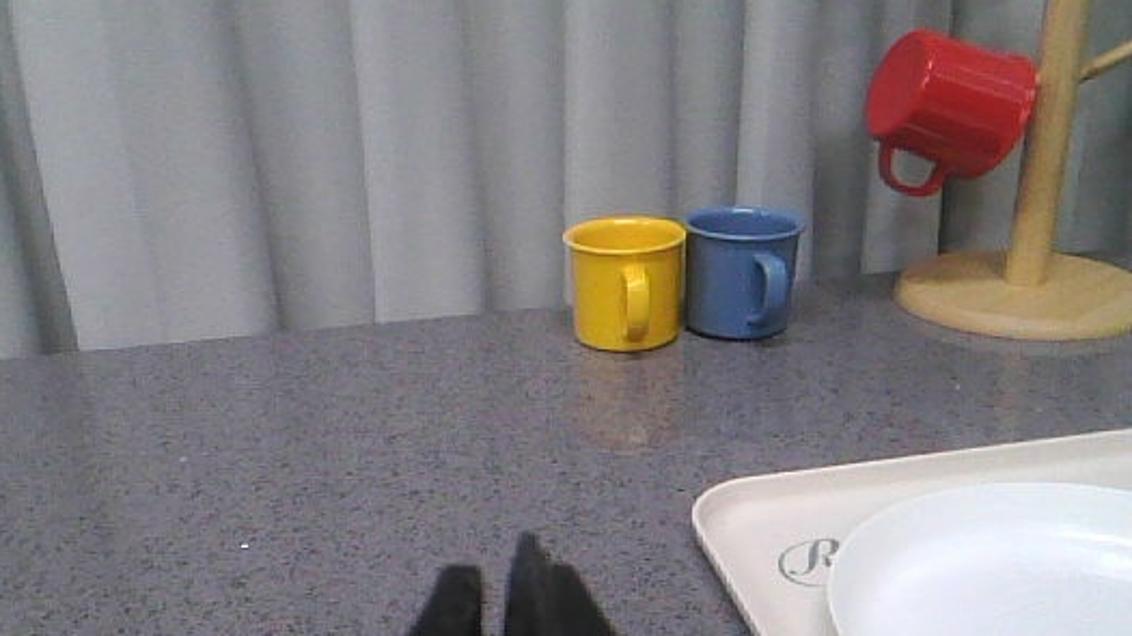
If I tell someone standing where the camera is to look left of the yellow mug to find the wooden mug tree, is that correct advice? no
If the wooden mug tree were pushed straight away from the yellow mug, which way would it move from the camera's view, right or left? right
